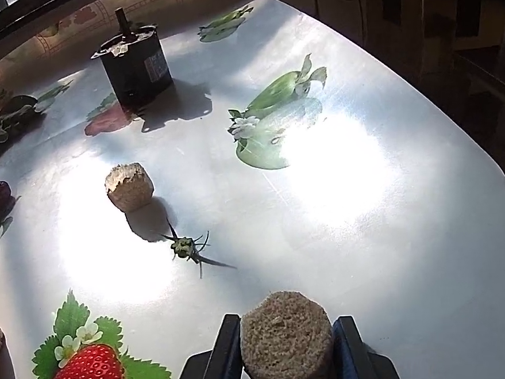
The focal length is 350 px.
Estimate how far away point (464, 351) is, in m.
0.108
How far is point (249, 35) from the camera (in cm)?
32.8
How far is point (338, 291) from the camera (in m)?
0.141
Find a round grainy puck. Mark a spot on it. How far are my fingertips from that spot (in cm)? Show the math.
Where the fingertips would meet: pixel (287, 330), depth ≈ 12.9 cm
Round grainy puck: pixel (285, 335), depth ≈ 10.5 cm
Ahead = object depth − fingertip depth = 10.5 − 12.9 = -2.4 cm
Right of the fingertips ≈ -0.1 cm
Down from the fingertips ≈ -0.5 cm
Distance = √(ahead² + right² + down²) = √((-2.4)² + (-0.1)² + (-0.5)²) = 2.5 cm
